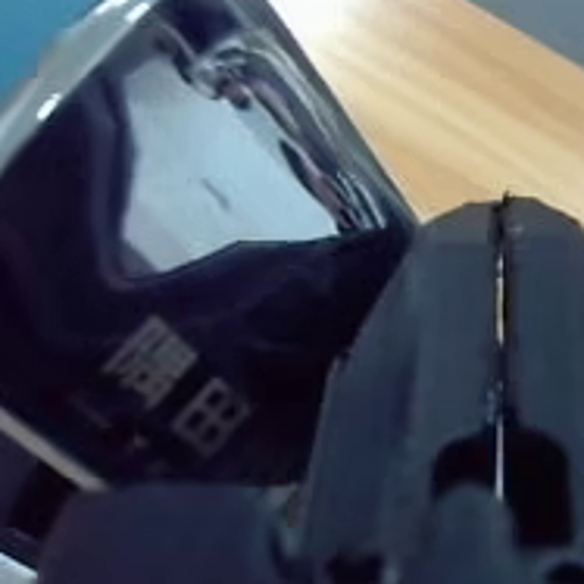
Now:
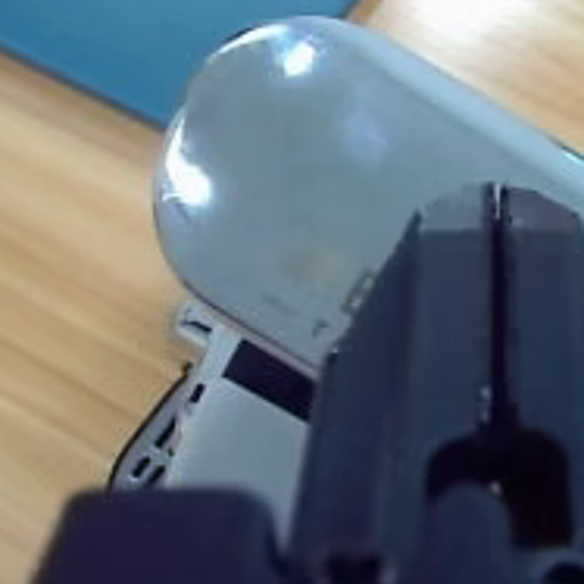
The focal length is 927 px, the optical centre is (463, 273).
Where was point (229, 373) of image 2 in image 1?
out of view
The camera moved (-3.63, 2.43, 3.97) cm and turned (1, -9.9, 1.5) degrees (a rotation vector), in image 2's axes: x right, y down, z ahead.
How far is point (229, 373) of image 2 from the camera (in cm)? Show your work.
In image 1: out of view, so can't triangulate
Depth by eye ≈ 12.4 cm
